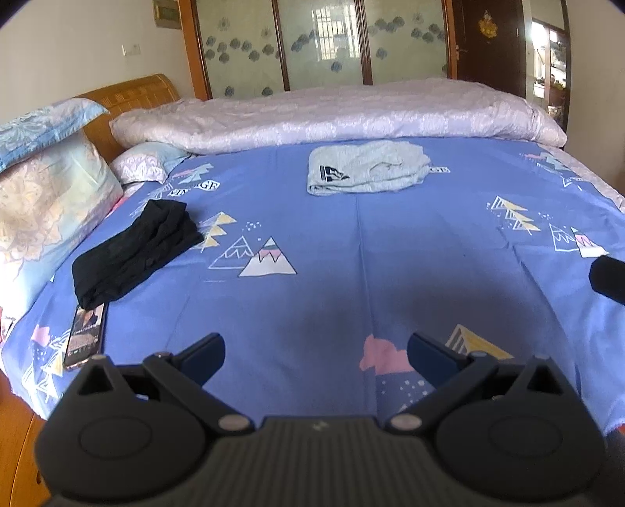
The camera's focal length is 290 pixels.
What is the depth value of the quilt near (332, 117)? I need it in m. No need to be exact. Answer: 0.88 m.
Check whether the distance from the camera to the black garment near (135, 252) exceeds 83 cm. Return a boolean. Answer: False
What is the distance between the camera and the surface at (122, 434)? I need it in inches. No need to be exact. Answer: 2 in.
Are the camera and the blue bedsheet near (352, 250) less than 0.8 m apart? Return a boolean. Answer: True
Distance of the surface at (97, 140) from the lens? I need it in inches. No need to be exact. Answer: 33 in.
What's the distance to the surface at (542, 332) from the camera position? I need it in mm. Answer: 259 mm.
